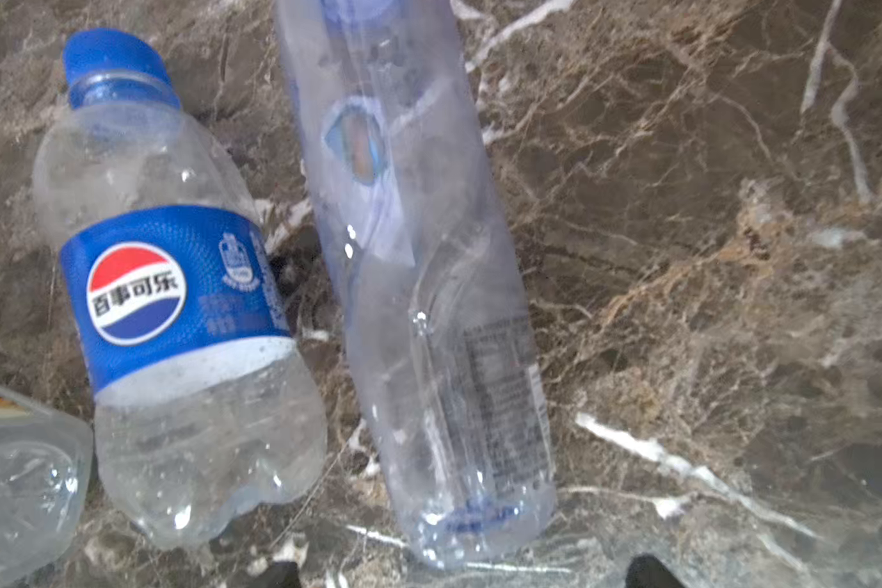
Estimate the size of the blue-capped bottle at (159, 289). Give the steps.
True span ≈ 15.6 cm
Edges: (73, 35), (236, 514)
Span in the image = √((236 − 73)² + (514 − 35)²) = 506 px
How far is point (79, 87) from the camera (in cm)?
14.0
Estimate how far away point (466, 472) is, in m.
0.112
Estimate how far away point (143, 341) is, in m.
0.117
